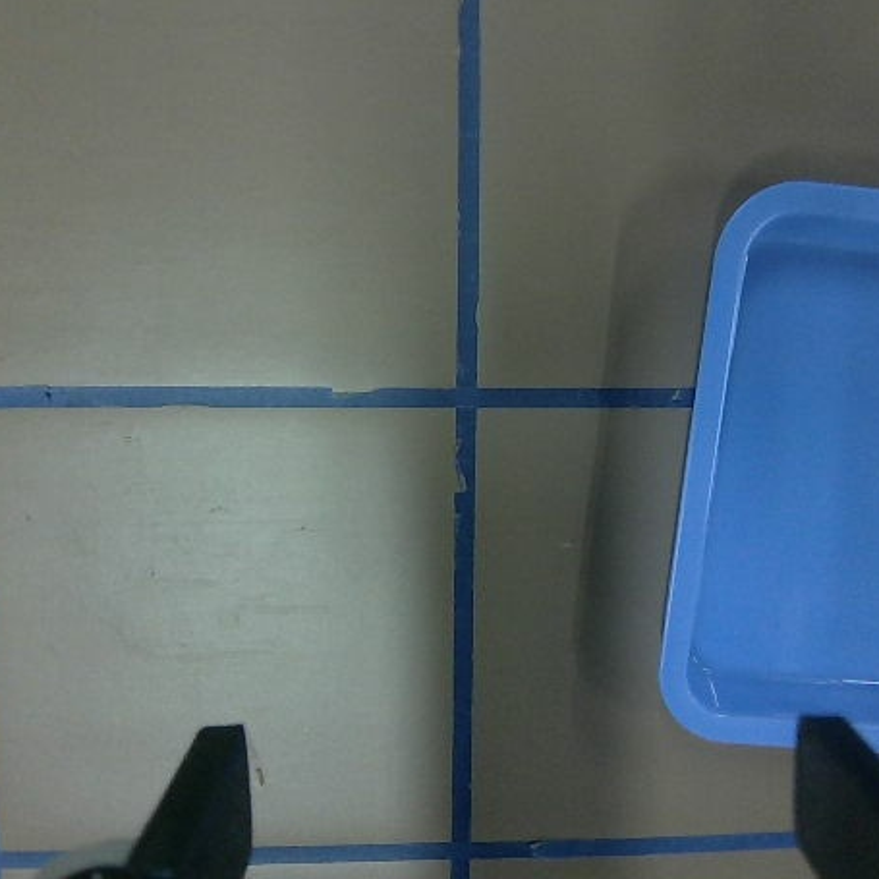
planar gripper move to the tray at [827, 435]:
17.3 cm right, 1.7 cm up
jaw tips to the tray at [827, 435] forward along the tool axis:
28.4 cm
